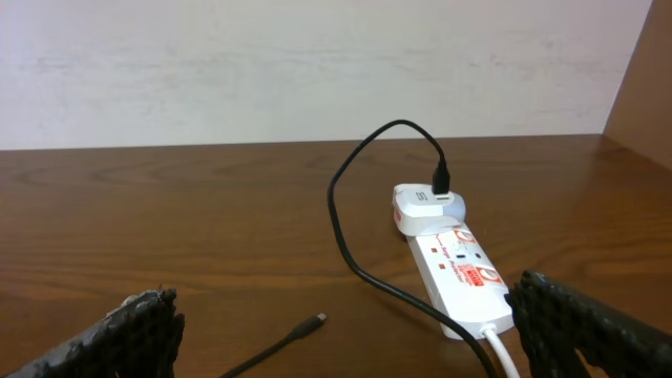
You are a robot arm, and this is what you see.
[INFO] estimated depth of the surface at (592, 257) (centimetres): 34.9
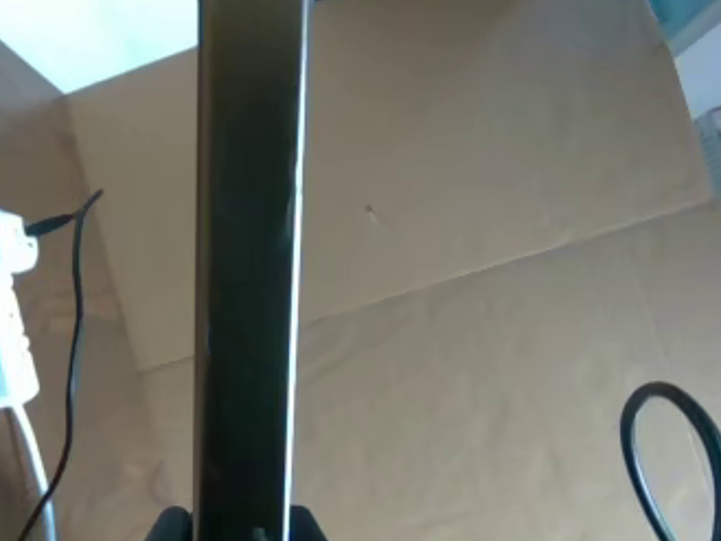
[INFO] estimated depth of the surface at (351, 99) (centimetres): 95.4
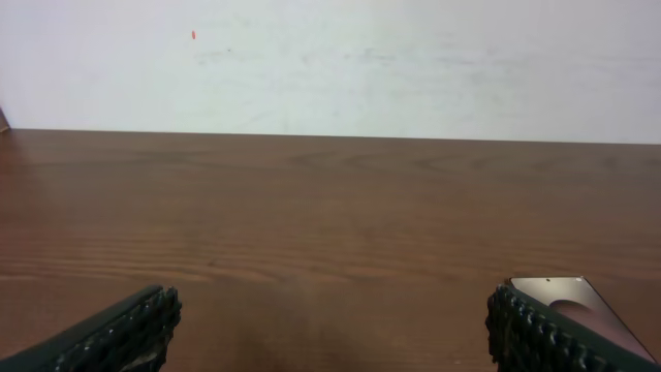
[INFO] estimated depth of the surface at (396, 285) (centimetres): 31.9
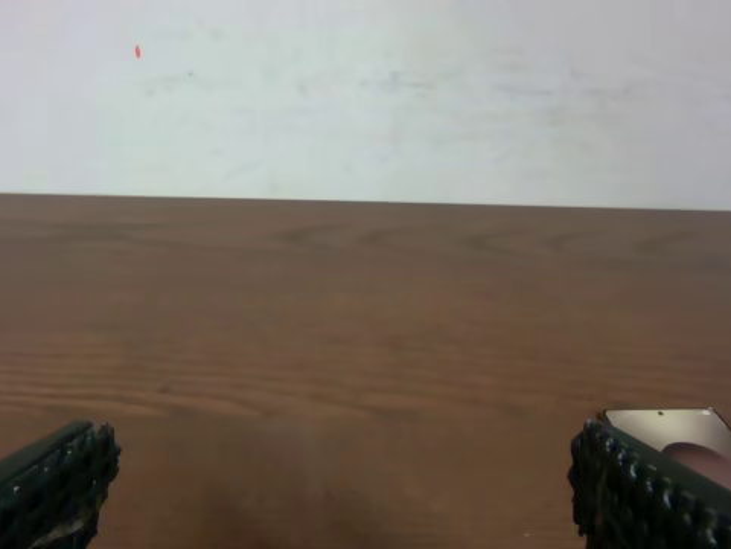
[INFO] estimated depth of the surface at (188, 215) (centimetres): 55.6
